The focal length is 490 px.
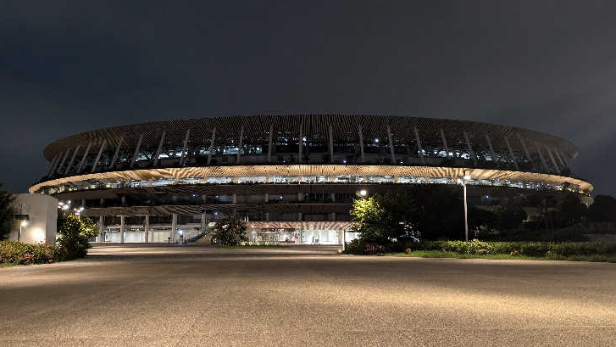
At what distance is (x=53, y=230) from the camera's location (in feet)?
117

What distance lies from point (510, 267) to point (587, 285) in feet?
27.9

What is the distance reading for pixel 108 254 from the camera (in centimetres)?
3953

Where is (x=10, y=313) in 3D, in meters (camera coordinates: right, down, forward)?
(-5.77, 2.71, 9.47)

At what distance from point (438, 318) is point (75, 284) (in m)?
11.8

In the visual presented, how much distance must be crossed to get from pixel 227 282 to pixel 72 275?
25.8 ft

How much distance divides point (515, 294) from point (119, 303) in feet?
30.2

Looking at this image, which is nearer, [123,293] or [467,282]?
[123,293]

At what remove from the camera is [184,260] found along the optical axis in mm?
30908

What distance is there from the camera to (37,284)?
15445 millimetres

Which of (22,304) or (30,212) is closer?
(22,304)

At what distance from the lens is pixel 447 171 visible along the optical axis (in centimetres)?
7853

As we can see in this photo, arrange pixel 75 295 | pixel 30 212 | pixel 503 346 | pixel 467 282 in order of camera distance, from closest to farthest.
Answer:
pixel 503 346, pixel 75 295, pixel 467 282, pixel 30 212

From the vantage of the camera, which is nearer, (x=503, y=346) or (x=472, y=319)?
(x=503, y=346)

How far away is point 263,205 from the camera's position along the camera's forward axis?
261 feet

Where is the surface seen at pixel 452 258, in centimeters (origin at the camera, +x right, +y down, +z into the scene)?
(929, 547, 3133)

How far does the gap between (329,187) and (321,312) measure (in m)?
69.6

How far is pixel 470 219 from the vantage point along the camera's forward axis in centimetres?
5059

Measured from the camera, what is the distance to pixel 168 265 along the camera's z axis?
2450 centimetres

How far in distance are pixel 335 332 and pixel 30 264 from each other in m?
25.4

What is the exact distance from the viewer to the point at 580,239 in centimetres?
4147

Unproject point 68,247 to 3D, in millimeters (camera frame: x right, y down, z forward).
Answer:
(-15835, 4871, 32207)

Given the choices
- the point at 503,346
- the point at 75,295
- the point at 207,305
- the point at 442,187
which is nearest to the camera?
the point at 503,346
